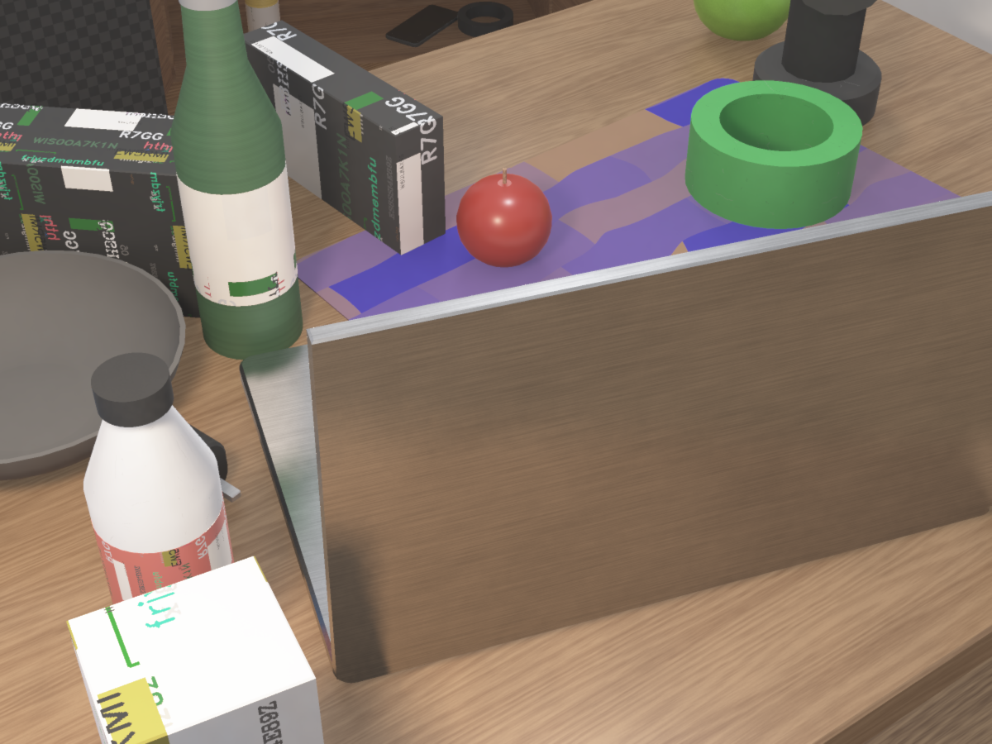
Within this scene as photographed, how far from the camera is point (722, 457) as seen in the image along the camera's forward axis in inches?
24.54

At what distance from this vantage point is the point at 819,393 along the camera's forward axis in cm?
61.3

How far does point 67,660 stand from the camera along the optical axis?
2.193 ft

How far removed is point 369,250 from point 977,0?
671 millimetres

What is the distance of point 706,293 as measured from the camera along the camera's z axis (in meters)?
0.542

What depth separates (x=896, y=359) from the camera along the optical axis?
2.014ft

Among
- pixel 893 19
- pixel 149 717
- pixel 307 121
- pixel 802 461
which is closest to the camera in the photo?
pixel 149 717

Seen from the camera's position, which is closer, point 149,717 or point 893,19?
point 149,717

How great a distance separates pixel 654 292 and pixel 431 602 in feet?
0.609

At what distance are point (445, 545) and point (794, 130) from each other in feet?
1.696

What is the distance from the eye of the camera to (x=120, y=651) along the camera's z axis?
507 millimetres

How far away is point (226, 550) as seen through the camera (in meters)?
0.611

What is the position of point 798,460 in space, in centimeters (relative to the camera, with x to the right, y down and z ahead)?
(13.7, 4.0, 64.5)

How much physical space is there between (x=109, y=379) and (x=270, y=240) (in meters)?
0.254

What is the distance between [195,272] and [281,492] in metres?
0.155

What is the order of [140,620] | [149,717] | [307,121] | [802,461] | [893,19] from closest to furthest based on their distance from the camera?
[149,717]
[140,620]
[802,461]
[307,121]
[893,19]

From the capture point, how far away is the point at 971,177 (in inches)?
39.16

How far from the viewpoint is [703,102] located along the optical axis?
3.201 ft

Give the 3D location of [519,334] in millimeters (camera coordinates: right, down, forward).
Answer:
(9, -14, 524)

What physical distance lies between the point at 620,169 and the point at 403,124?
19.3 centimetres

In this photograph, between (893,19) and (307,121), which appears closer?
(307,121)

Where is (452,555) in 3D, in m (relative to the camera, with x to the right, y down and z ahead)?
(-0.019, 0.079, 0.609)
